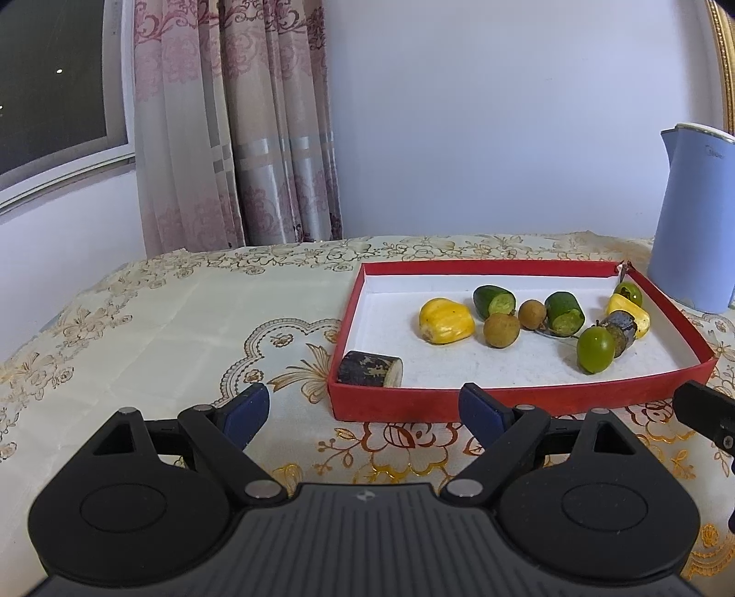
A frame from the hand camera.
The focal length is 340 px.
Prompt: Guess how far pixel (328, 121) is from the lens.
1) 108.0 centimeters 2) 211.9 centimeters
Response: 1

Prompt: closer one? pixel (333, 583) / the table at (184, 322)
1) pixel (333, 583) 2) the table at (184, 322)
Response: 1

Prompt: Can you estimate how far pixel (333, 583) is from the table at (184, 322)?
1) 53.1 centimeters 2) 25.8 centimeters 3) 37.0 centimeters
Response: 3

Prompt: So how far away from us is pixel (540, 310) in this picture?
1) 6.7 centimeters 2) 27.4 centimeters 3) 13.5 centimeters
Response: 2

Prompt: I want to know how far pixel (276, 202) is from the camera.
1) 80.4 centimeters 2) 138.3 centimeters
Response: 1

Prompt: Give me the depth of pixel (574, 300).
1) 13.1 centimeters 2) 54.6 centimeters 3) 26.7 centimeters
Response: 3

